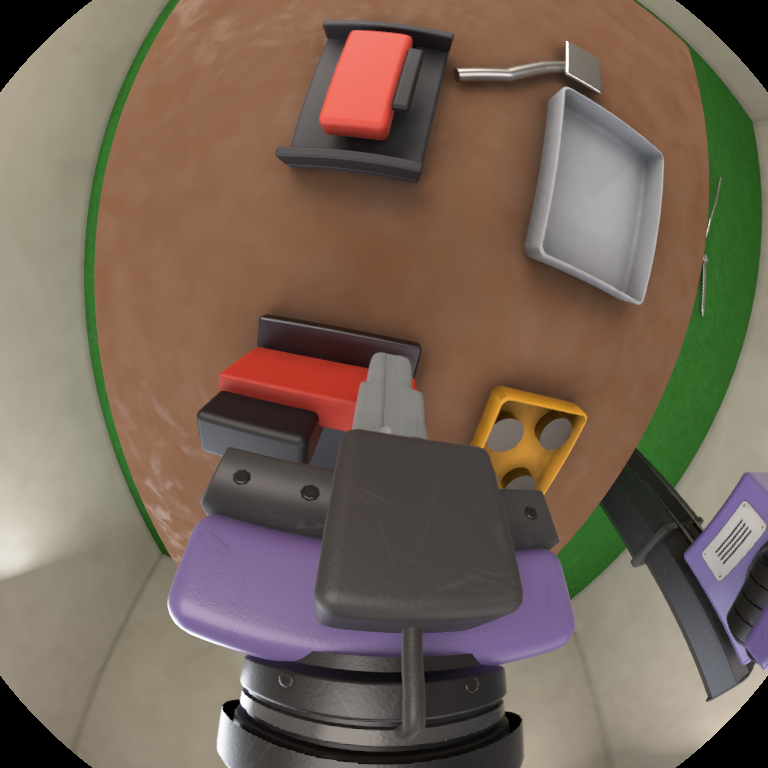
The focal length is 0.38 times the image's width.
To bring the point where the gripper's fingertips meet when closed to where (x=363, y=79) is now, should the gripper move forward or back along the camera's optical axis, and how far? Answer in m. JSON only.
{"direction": "back", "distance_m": 0.047}

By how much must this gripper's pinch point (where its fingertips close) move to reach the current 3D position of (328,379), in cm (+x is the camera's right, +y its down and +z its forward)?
(-3.8, 0.1, 2.9)

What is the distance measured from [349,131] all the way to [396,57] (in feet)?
0.22

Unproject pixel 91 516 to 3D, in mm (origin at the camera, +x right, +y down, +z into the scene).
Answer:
(-1940, 879, 1072)

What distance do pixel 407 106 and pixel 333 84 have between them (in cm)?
5.2

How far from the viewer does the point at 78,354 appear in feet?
3.22

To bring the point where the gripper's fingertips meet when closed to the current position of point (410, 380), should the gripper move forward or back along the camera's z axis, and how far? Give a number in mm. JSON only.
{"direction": "back", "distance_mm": 24}

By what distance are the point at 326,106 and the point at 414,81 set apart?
0.192 ft

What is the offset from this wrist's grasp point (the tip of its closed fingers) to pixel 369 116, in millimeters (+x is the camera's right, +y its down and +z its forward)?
(-11, -160, -34)

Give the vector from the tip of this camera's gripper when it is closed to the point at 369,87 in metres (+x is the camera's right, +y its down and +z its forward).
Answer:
(-0.011, -0.182, -0.044)

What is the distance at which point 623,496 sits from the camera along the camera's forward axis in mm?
438

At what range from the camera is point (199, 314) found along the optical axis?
220mm

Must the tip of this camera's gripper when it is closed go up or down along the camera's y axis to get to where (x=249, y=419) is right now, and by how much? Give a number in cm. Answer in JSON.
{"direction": "down", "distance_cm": 2.4}

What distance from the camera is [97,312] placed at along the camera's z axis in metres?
0.21

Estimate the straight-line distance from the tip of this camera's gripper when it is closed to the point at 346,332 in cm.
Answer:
7.1

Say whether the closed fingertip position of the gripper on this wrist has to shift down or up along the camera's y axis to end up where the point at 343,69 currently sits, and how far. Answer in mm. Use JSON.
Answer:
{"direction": "up", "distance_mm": 200}

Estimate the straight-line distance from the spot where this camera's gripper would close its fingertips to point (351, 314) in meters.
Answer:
0.08

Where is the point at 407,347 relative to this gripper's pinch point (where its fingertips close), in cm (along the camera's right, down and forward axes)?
(1.6, -2.3, 5.7)

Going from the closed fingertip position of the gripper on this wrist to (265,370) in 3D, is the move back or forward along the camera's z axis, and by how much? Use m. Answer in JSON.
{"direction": "forward", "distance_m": 0.021}

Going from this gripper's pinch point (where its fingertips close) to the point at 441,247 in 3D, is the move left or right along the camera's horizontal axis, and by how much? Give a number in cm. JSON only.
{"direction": "right", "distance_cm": 4.1}
